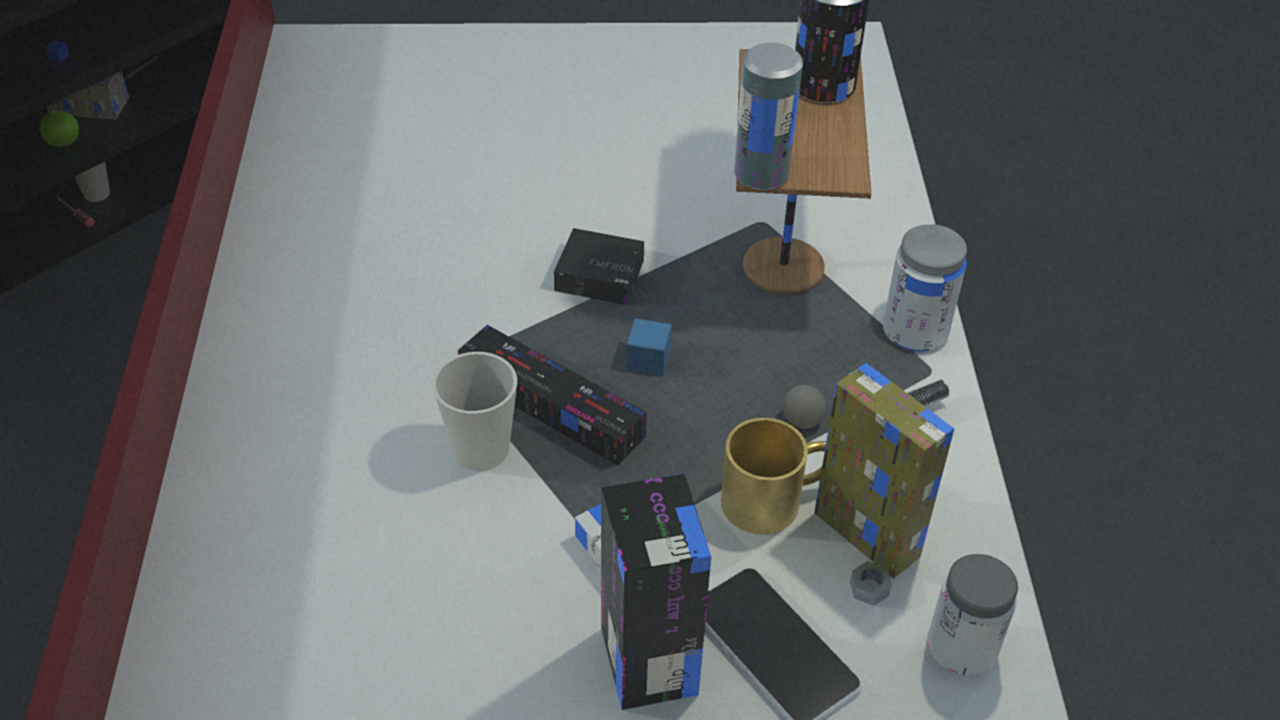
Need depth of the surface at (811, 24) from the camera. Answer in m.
1.41m
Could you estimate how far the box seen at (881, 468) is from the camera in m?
1.25m
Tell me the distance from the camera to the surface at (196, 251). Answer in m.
1.51m
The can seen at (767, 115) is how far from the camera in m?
1.31m
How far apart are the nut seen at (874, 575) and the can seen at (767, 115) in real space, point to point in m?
0.42m
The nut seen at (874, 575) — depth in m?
1.31m
